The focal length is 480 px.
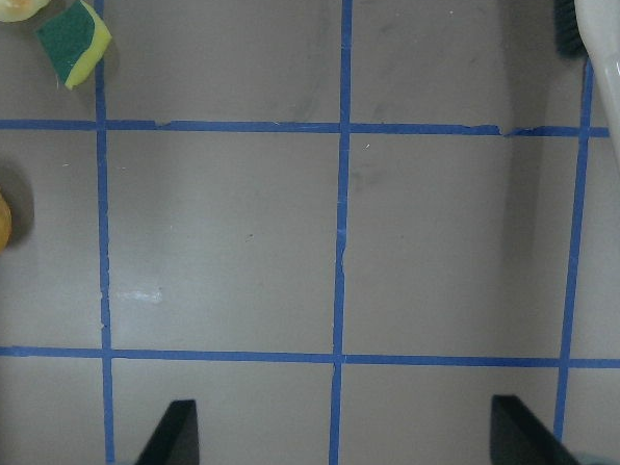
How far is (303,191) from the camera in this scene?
489 mm

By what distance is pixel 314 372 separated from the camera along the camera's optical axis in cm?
51.1

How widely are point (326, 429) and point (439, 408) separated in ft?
0.405

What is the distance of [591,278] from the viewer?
0.495 meters

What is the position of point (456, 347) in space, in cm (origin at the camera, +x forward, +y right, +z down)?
(50.6, 15.4, 12.1)

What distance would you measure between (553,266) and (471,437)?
0.662 feet

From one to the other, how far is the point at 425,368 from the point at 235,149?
0.303 meters

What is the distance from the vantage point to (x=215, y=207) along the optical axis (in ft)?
1.615

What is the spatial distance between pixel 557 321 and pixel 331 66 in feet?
1.150

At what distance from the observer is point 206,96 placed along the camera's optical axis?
1.572 feet

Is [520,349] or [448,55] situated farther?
[520,349]

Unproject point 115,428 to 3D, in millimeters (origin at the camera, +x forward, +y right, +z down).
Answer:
(522, -211, 213)

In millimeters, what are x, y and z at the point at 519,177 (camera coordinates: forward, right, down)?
(483, 211, -55)

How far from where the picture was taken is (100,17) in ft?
1.557

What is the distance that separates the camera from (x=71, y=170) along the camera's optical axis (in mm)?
491

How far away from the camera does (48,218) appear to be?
0.497 m

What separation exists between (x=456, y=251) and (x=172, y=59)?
345 mm

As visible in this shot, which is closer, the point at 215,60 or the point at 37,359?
the point at 215,60

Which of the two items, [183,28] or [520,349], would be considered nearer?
[183,28]

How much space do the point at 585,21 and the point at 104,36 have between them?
441 millimetres

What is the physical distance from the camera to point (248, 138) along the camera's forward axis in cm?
48.3
